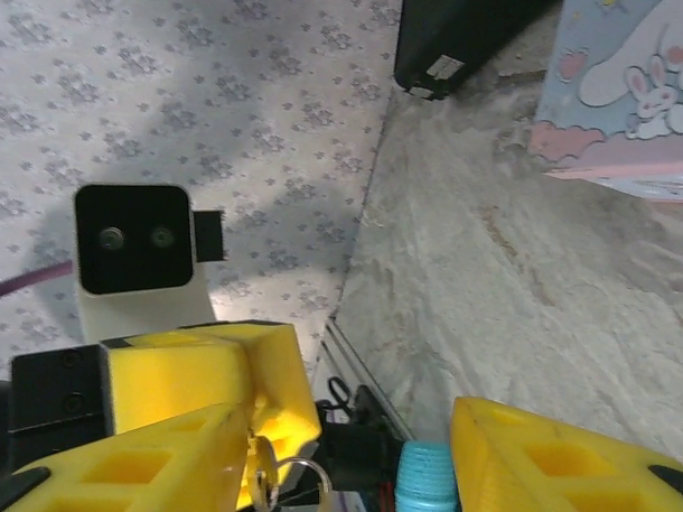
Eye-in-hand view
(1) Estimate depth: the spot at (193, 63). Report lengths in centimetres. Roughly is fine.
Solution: The estimated depth of the spot at (193, 63) from the camera is 61 cm.
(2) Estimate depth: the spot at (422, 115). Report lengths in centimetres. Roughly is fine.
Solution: The estimated depth of the spot at (422, 115) from the camera is 53 cm.
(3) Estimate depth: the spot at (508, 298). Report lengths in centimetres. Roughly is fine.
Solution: The estimated depth of the spot at (508, 298) from the camera is 32 cm.
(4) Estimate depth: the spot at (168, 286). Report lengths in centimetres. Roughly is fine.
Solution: The estimated depth of the spot at (168, 286) from the camera is 17 cm.
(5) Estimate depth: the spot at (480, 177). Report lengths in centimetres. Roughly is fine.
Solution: The estimated depth of the spot at (480, 177) from the camera is 38 cm.
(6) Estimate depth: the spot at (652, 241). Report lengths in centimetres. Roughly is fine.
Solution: The estimated depth of the spot at (652, 241) from the camera is 22 cm.
